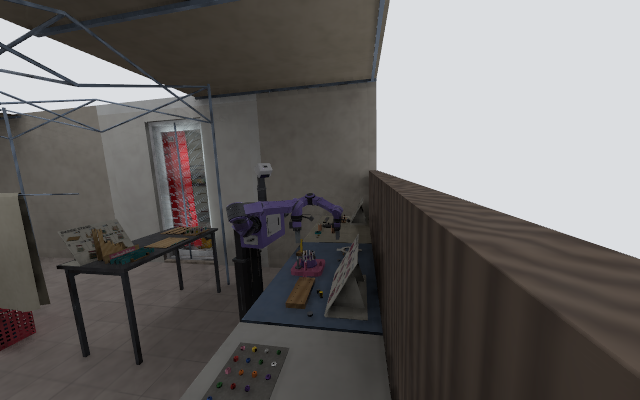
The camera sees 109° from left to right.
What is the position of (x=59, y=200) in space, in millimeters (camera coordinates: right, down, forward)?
(-4524, 9, 3958)

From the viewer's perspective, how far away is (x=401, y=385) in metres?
0.540

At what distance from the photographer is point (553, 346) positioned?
10.6cm

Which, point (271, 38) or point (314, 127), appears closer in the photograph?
point (271, 38)

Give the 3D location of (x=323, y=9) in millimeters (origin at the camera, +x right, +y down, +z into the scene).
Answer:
(23, -1263, 1512)

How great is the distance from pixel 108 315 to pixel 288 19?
329.4 centimetres

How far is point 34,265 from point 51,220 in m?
3.711

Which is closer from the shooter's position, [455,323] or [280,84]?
[455,323]

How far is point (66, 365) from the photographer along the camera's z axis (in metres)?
1.788

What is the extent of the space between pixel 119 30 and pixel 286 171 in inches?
78.03

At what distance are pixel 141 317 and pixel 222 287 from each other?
816mm

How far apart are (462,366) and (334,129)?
9.673 ft

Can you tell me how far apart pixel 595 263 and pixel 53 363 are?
122.19 inches

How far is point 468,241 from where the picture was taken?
0.201m

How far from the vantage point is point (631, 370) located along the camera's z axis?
0.250ft

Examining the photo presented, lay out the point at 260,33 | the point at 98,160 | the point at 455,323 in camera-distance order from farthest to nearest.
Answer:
the point at 98,160 → the point at 260,33 → the point at 455,323

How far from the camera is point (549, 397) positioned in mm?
109

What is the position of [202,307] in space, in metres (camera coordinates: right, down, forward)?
(-1.279, 1.170, 2.481)

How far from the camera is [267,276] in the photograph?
10.294 feet

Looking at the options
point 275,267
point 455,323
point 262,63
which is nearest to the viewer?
point 455,323

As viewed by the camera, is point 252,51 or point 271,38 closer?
point 271,38

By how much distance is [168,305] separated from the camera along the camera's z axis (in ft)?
8.340

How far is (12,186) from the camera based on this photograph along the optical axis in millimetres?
4106
